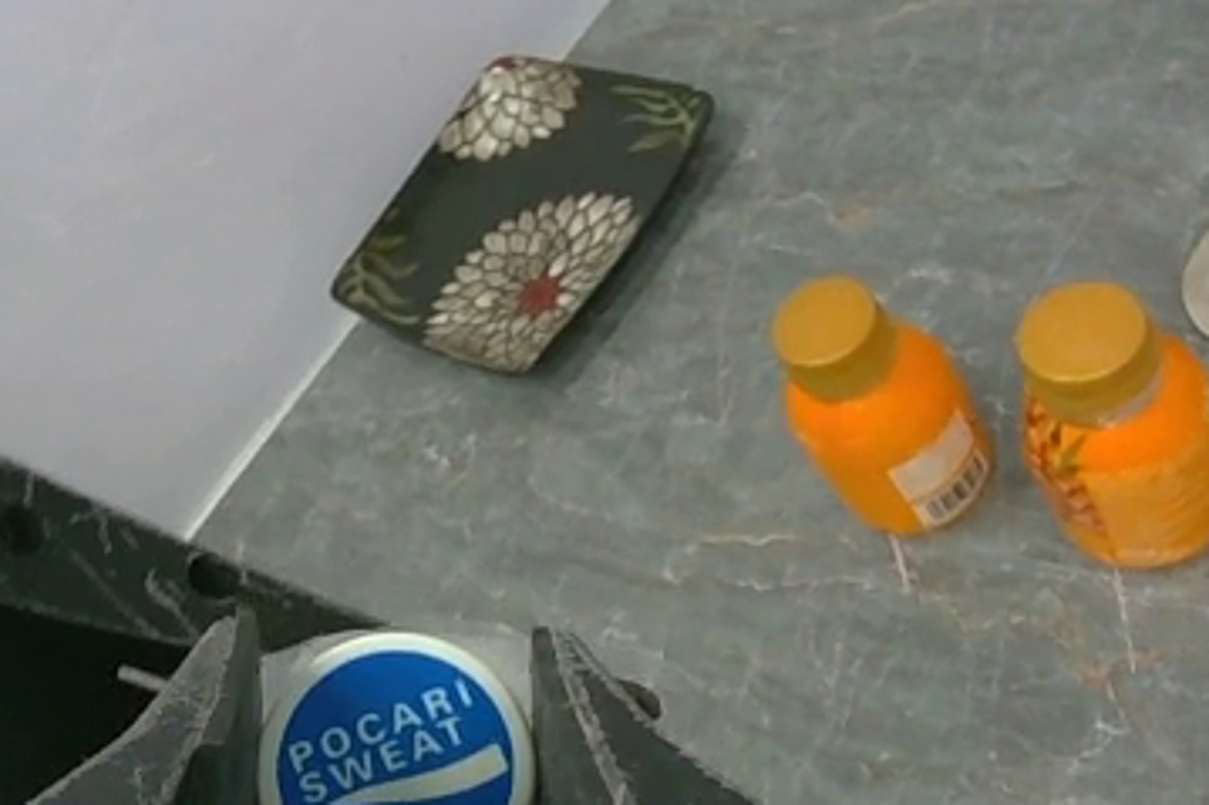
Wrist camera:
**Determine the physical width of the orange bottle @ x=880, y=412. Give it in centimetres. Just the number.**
6.1

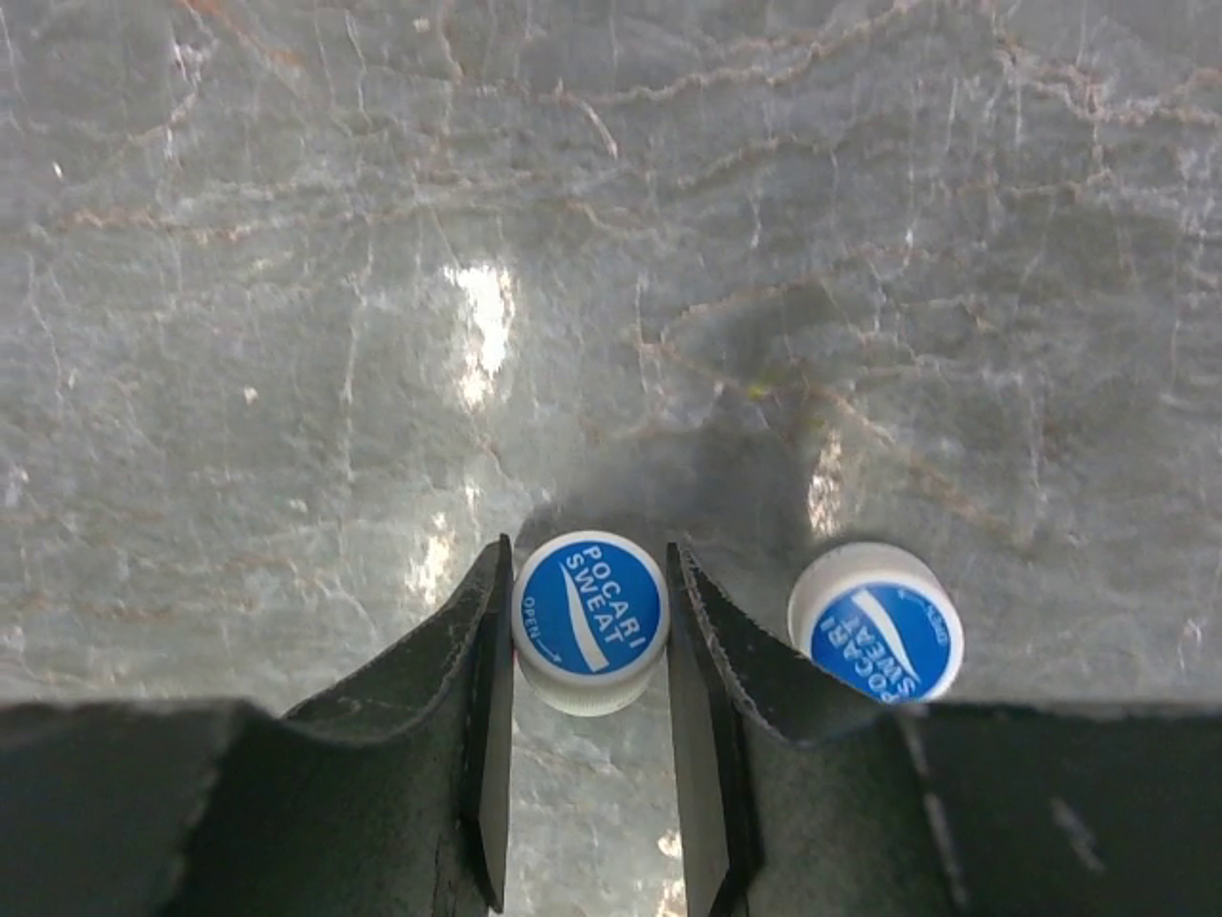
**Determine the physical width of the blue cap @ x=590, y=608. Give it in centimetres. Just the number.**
2.2

